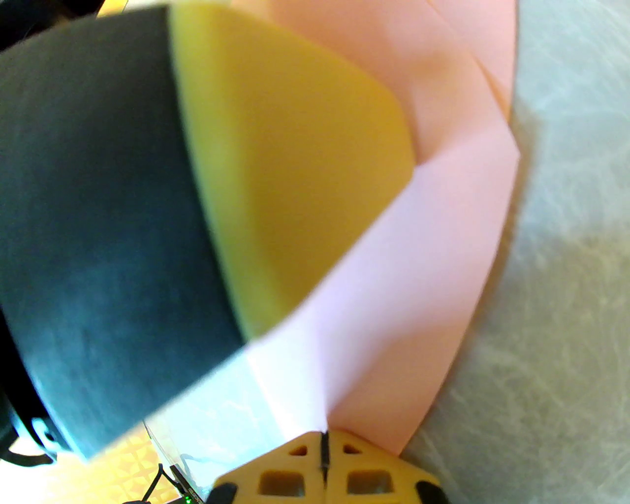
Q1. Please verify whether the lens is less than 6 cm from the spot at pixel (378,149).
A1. Yes.

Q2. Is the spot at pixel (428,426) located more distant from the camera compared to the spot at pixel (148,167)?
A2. Yes.

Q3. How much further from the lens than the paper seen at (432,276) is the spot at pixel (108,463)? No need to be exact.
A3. 46 cm more distance.

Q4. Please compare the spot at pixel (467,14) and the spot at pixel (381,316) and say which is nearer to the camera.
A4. The spot at pixel (467,14), I think.

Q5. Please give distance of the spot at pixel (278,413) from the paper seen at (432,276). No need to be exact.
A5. Roughly 8 cm.

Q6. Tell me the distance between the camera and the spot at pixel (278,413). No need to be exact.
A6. It's 11 cm away.

